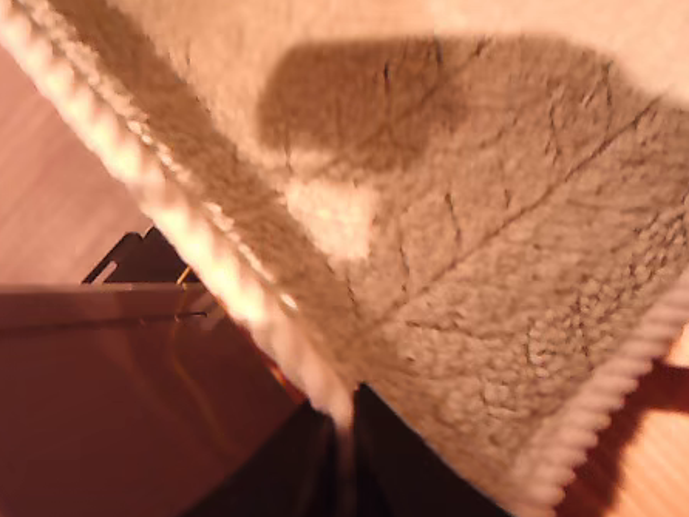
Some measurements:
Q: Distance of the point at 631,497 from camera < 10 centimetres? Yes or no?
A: No
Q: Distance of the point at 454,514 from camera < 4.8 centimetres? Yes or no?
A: No
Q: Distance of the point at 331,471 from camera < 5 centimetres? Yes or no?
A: No
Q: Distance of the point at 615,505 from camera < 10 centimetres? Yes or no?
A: No
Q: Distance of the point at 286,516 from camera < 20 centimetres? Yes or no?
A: Yes
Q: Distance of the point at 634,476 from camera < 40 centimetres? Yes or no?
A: Yes
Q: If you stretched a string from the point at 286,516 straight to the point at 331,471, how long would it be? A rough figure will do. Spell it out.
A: Three centimetres
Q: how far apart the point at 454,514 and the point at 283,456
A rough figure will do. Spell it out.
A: Three centimetres
